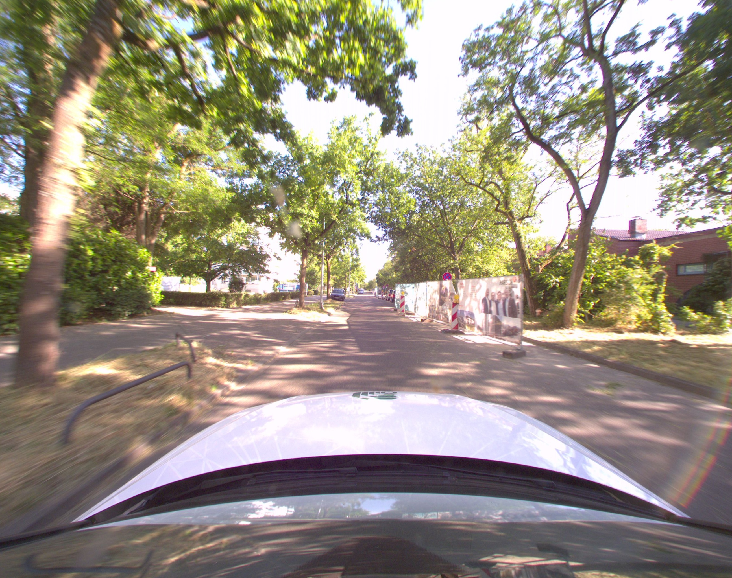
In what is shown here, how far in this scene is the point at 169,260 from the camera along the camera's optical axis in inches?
776

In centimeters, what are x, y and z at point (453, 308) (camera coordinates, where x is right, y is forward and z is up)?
(306, 1017, -76)

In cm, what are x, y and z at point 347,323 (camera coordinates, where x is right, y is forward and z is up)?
(-105, 1241, -162)

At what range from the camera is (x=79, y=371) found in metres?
3.51

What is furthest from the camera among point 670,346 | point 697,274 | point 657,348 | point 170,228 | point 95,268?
point 697,274

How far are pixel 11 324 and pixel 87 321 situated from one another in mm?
2421

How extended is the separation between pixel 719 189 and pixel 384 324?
50.4ft

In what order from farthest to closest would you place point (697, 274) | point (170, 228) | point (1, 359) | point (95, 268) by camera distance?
point (697, 274)
point (170, 228)
point (95, 268)
point (1, 359)

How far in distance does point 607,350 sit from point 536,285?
11985 mm

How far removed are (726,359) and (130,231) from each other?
20.1 meters

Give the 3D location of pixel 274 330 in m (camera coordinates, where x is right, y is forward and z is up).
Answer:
(-3.33, 9.47, -1.47)

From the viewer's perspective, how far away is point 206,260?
2326 cm

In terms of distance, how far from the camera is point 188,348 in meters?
5.73

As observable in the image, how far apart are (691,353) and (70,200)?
12.0 meters

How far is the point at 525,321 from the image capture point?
12463mm

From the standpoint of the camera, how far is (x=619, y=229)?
28810 millimetres

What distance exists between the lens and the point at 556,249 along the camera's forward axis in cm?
1272

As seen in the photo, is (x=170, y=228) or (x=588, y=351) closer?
(x=588, y=351)

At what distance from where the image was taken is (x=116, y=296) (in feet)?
30.5

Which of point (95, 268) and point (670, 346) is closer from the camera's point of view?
point (670, 346)

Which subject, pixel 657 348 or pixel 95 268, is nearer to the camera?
pixel 657 348

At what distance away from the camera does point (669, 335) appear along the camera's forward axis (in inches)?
361

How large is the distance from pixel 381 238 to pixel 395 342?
14407mm
